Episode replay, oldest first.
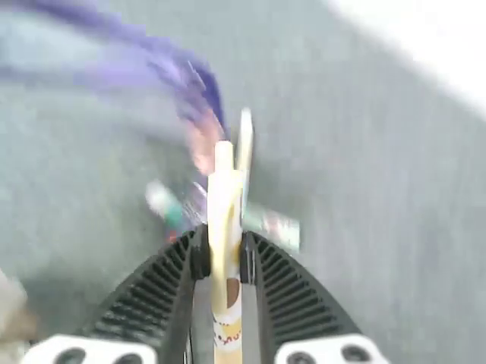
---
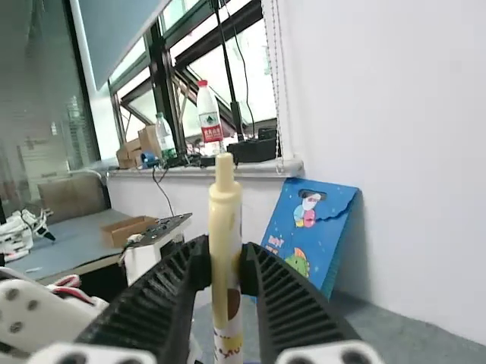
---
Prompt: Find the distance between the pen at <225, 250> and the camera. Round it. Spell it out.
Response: Eleven centimetres

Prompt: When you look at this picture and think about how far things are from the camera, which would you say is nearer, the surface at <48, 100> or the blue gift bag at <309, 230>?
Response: The blue gift bag at <309, 230>

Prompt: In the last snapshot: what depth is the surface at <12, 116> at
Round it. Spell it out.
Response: Two hundred twenty-six centimetres

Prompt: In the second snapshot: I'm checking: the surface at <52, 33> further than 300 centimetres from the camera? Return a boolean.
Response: False

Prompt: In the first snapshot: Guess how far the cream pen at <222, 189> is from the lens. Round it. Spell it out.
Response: Eleven centimetres

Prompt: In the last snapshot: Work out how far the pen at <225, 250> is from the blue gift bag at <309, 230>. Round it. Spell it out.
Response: Fifty-five centimetres

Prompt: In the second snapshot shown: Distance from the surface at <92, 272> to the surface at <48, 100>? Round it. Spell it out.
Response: One hundred sixty-three centimetres

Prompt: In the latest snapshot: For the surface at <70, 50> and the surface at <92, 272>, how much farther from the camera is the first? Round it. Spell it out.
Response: One hundred sixteen centimetres

